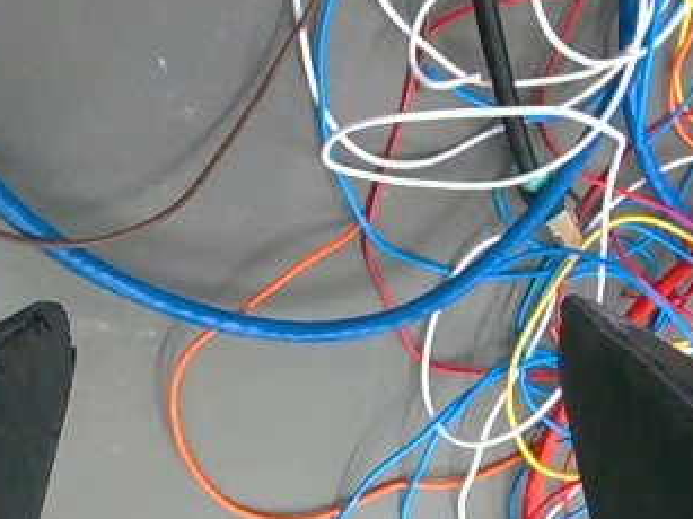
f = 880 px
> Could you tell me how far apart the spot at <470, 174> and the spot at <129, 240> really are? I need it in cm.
~10.9 cm
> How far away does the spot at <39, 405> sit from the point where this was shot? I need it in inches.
~5.2 in
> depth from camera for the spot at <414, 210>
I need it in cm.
~27.2 cm
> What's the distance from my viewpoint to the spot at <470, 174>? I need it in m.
~0.277 m
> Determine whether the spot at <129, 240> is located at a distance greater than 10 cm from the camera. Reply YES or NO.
YES
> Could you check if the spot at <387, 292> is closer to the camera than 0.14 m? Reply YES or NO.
NO
